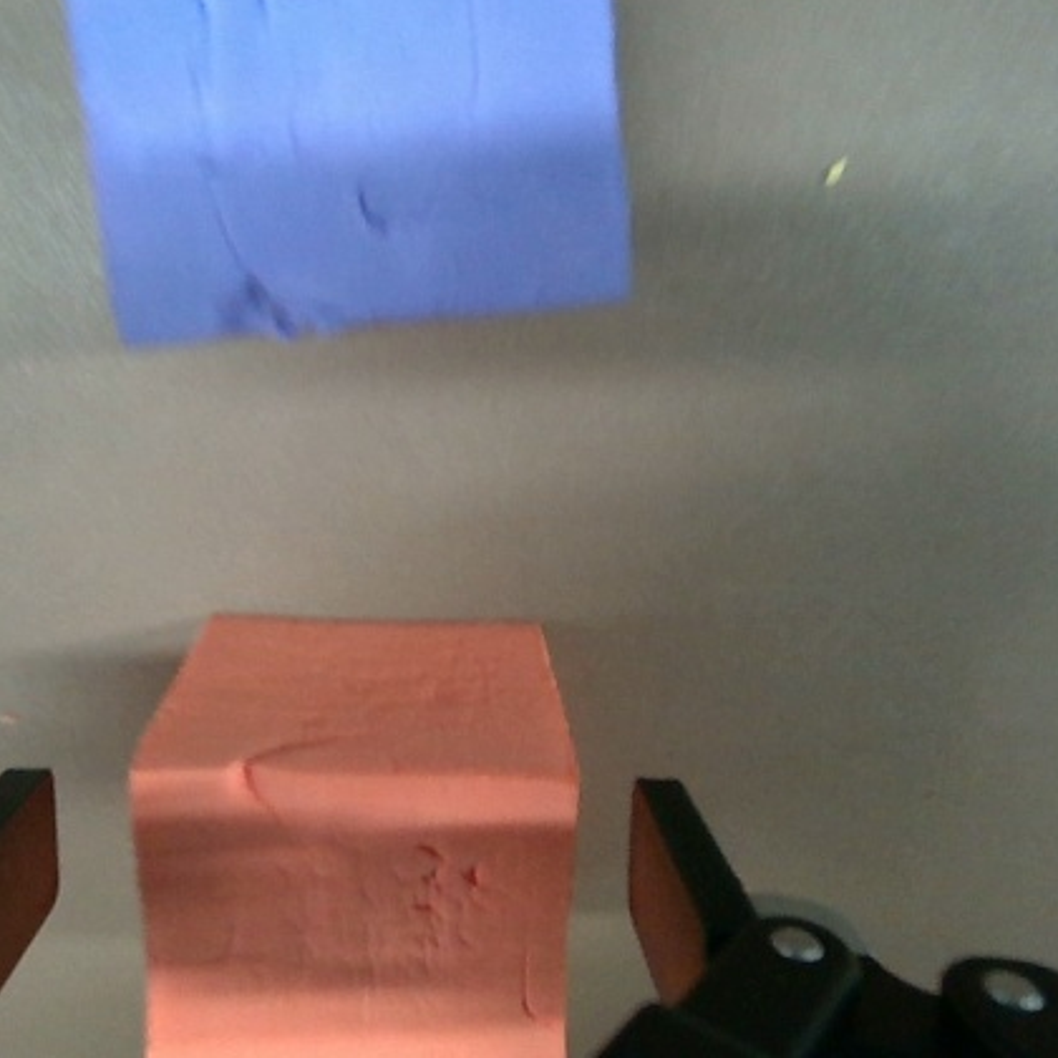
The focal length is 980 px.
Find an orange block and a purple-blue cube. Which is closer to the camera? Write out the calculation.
Orange block: pixel (346, 832), depth ≈ 13.2 cm
Purple-blue cube: pixel (346, 89), depth ≈ 11.1 cm
Depths: 11.1 < 13.2
Answer: purple-blue cube
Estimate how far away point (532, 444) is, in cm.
17.9
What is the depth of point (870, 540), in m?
0.183
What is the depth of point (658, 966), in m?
0.134
